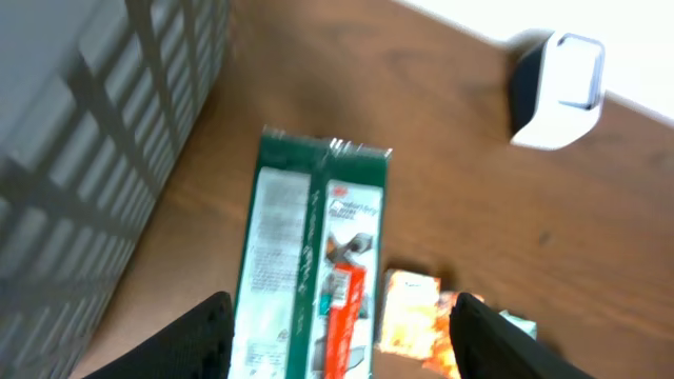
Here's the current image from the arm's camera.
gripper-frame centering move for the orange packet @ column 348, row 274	Right by 9mm and down by 149mm.
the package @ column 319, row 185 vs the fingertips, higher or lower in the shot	Higher.
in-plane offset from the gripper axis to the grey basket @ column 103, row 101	Left by 86mm and up by 47mm.
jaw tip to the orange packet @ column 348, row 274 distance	245mm.
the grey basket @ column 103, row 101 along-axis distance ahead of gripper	56mm.
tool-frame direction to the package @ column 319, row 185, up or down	Down.
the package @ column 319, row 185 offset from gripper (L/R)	Left by 21mm.
